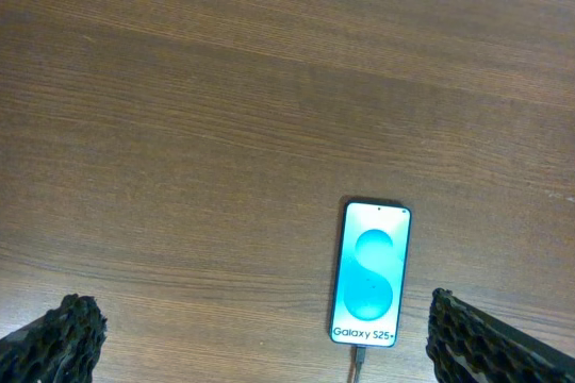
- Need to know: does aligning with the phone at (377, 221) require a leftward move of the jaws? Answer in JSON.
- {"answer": false}
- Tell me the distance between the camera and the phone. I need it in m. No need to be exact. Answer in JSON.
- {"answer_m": 0.38}
